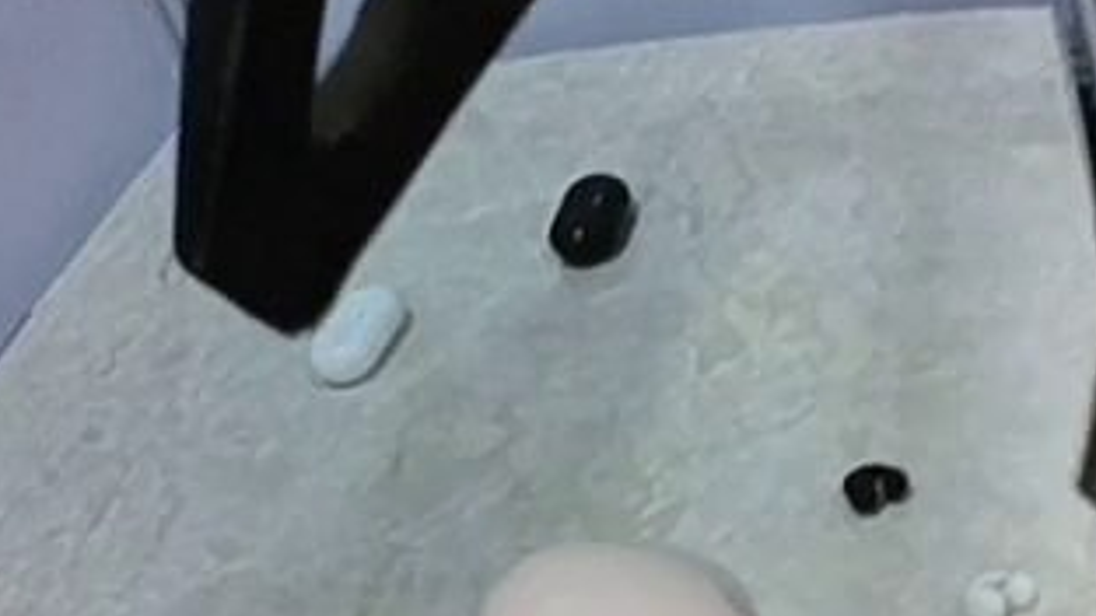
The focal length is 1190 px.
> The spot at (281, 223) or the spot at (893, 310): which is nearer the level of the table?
the spot at (893, 310)
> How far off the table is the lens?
~0.383 m
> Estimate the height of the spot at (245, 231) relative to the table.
~0.340 m
